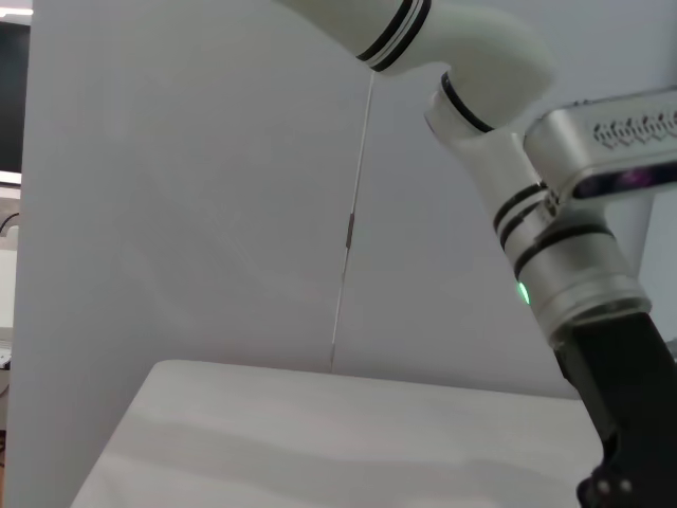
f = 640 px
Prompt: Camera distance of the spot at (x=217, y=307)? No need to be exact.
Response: 807 mm

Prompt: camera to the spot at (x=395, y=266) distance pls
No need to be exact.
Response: 816 mm

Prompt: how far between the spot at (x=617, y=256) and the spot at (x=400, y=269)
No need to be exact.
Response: 419 mm

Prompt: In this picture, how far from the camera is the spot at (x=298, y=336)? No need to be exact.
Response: 824 mm

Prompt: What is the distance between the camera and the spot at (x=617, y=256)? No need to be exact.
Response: 412 mm

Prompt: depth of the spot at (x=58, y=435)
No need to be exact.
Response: 815 mm

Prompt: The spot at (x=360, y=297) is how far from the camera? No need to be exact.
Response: 820 mm

